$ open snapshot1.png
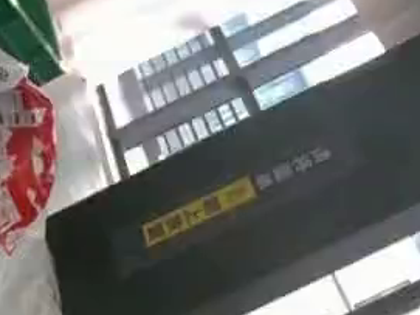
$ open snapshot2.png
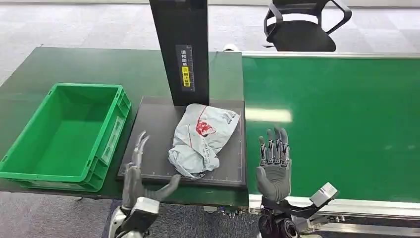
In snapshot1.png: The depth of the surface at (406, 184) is 0.475 metres.
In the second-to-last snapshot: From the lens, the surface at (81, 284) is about 0.520 metres away.
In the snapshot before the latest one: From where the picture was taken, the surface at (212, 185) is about 0.533 metres away.
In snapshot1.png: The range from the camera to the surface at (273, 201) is 0.504 metres.
